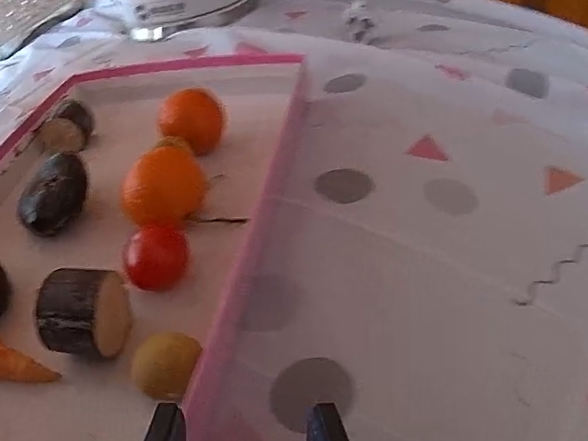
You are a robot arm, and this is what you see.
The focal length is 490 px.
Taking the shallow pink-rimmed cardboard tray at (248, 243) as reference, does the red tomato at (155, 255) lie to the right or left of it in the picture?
Left
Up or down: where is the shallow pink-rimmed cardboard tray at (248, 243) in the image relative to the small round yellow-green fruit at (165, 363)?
Up
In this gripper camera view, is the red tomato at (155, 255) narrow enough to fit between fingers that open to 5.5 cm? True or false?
True
